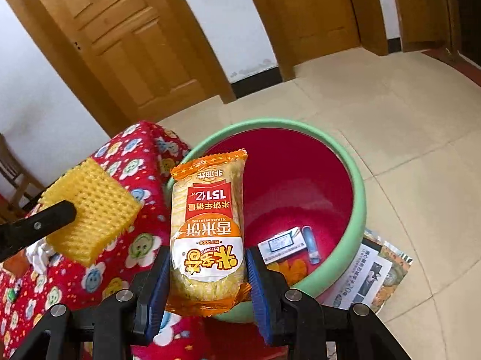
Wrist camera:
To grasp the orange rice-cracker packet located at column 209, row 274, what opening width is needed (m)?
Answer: It measures about 0.037 m.
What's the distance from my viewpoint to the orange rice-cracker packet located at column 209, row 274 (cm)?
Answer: That's 10.1 cm.
